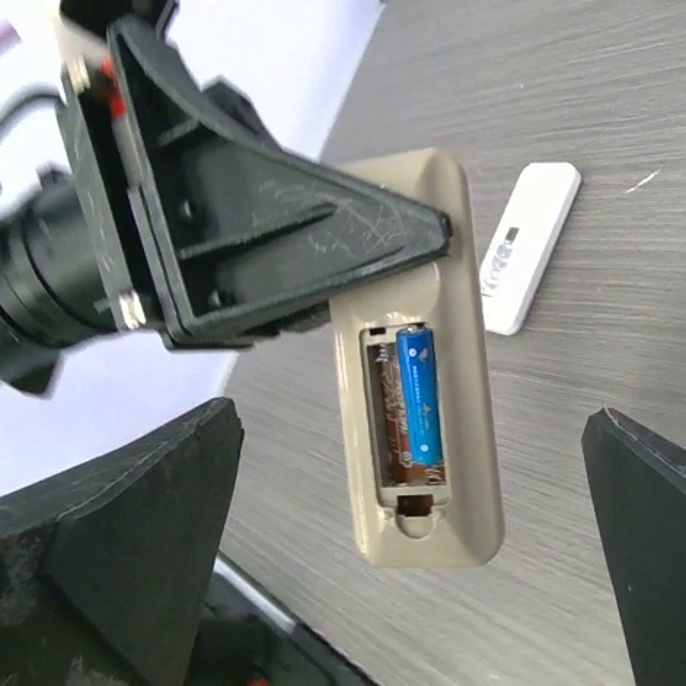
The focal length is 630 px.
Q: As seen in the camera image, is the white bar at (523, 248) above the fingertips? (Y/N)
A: Y
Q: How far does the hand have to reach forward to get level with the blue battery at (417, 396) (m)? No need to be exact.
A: 0.03 metres
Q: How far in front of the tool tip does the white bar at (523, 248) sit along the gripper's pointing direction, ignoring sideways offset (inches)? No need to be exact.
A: 10 inches
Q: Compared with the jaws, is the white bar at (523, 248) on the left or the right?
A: right
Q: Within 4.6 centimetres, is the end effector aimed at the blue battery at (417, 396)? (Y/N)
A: Y
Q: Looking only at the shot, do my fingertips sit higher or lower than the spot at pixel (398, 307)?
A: lower
